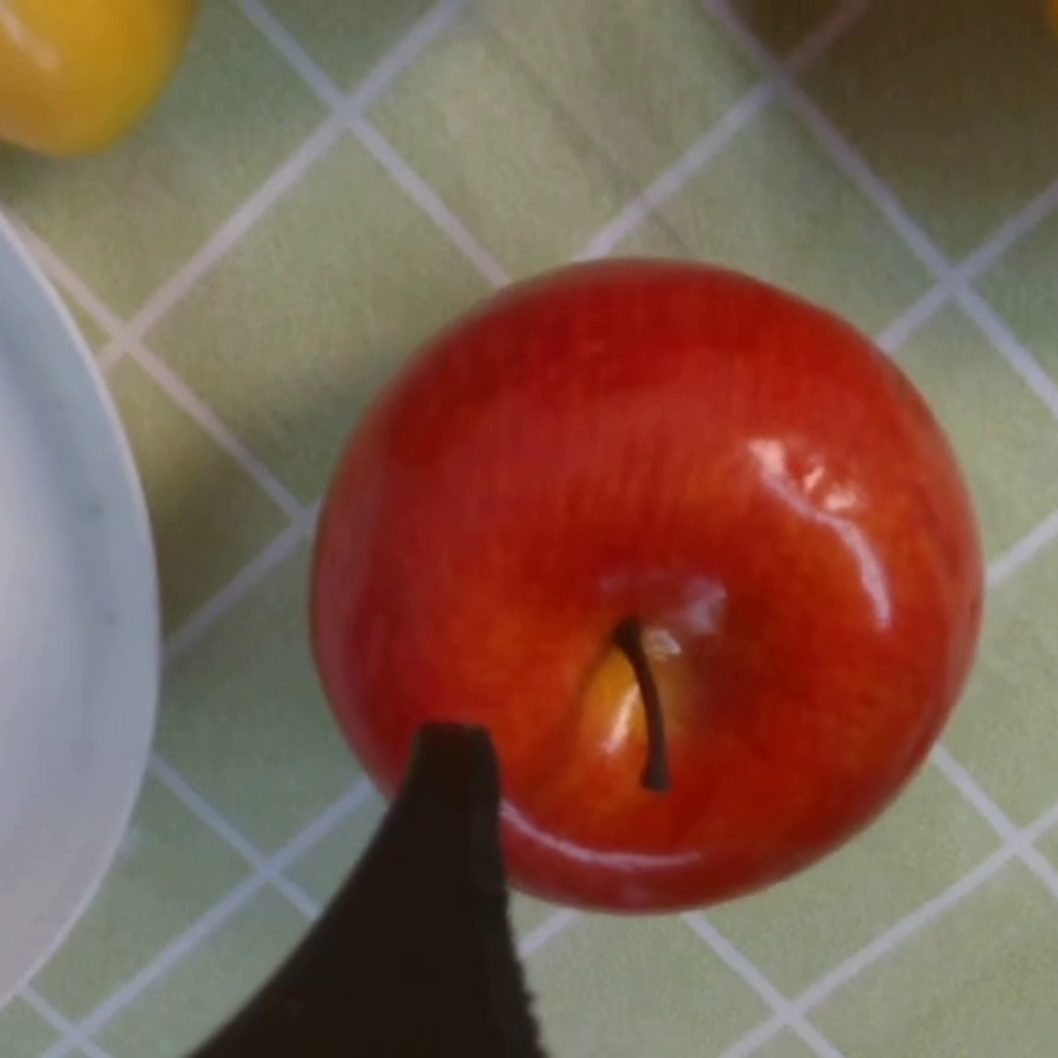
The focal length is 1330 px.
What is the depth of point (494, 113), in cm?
19.4
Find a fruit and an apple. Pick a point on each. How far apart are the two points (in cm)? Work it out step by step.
Fruit: pixel (47, 76), depth ~ 15.9 cm
Apple: pixel (646, 530), depth ~ 13.9 cm
Gap across the image ~ 8.6 cm
Depth gap = 15.9 - 13.9 = 2.0 cm
Straight-line distance = sqrt(gap across the image**2 + depth gap**2) = sqrt(8.6**2 + 2.0**2) = 8.8 cm
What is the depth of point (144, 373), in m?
0.207
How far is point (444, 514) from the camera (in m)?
0.143
